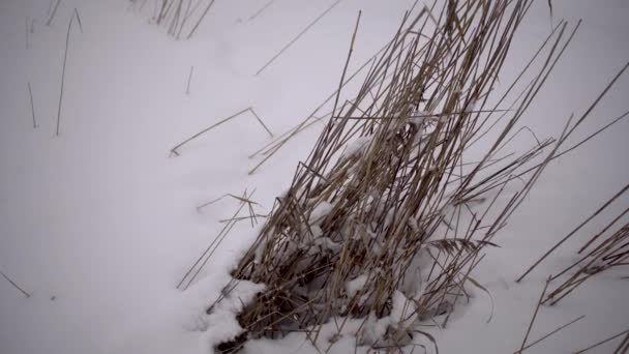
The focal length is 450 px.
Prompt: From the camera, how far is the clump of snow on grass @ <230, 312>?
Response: 0.565 m

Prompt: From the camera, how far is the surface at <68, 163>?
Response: 0.784 m

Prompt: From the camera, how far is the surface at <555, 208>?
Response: 0.765 m

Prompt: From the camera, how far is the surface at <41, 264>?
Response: 0.657 m

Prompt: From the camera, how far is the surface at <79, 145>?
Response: 0.814 m

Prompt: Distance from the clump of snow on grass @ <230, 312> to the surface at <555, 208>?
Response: 0.566 m

